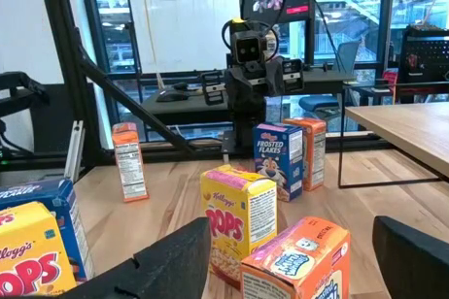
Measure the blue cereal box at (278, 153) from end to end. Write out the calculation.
Real size ≈ 12.9 cm
Edges: (278, 123), (278, 198)
Apparent size = 198 - 123 = 75 px
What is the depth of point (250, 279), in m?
0.191
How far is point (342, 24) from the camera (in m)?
3.523
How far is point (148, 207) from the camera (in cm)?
53.3
